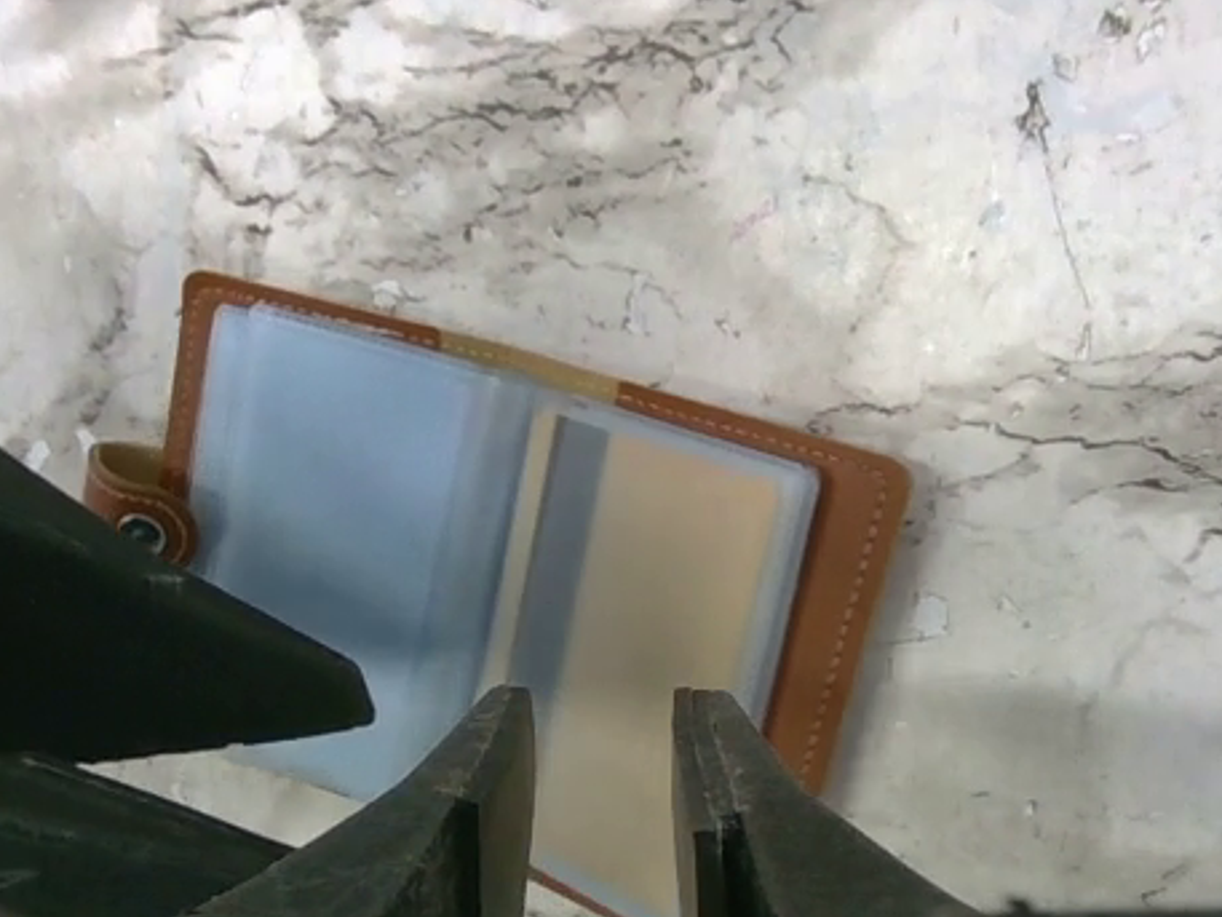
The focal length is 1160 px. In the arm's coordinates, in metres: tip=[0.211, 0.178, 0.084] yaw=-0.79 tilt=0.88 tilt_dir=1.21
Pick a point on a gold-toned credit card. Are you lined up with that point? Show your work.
Gold-toned credit card: at (661, 602)
Going straight down, the gripper lands at: (779, 640)
Error right in the picture ≈ -0.023 m
Error up in the picture ≈ 0.006 m
Picture right, in the arm's axes = (cos(yaw), sin(yaw)) = (cos(-0.79), sin(-0.79)) = (0.704, -0.710)
Picture up, in the arm's axes = (-sin(yaw), cos(yaw)) = (0.710, 0.704)
Move = error right × picture right + error up × picture up = -0.023 × (0.704, -0.710) + 0.006 × (0.710, 0.704) = (-0.012, 0.021) m
Goal = tip + move = (0.211, 0.178) + (-0.012, 0.021) = (0.199, 0.199) m
Distance to move = √((-0.012)² + 0.021²) = 0.024 m
Lined up (within 0.02 m)? 0.024 ≥ 0.02, so no
